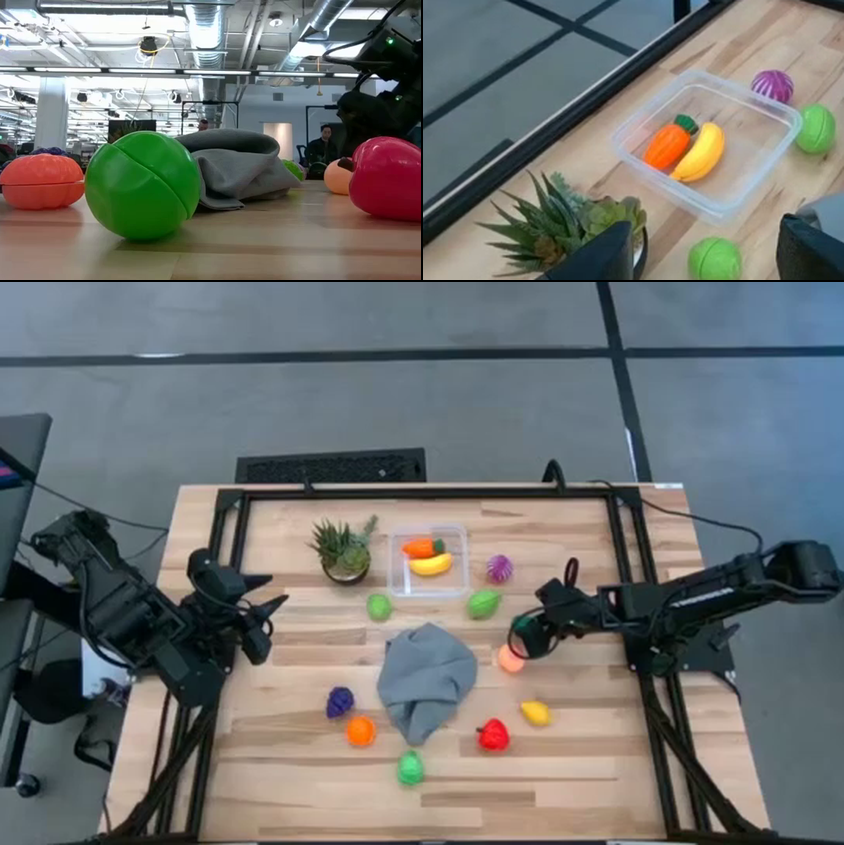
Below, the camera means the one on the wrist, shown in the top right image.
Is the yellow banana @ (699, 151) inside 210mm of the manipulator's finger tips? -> no
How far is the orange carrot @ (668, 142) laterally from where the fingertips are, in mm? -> 5mm to the left
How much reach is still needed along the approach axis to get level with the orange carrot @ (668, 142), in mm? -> 391mm
